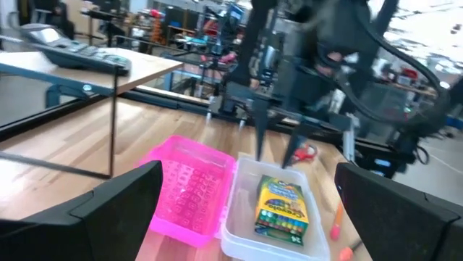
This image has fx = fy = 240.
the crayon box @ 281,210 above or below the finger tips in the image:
Below
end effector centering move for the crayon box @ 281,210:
Right 5.9 centimetres, then down 16.4 centimetres
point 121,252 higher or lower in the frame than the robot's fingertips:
Lower
